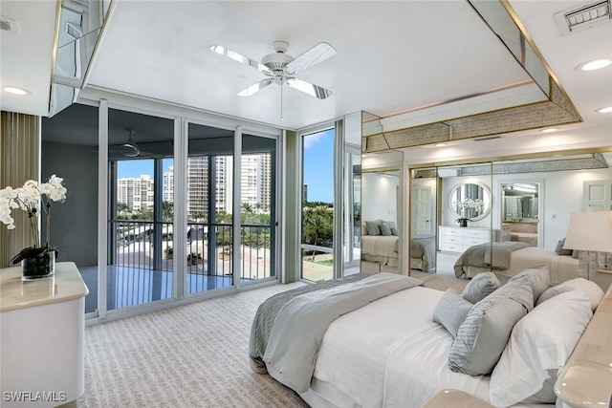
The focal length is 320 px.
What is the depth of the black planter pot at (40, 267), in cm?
228.3
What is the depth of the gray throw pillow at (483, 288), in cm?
209.6
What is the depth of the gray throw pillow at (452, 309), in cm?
194.7
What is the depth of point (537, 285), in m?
2.17
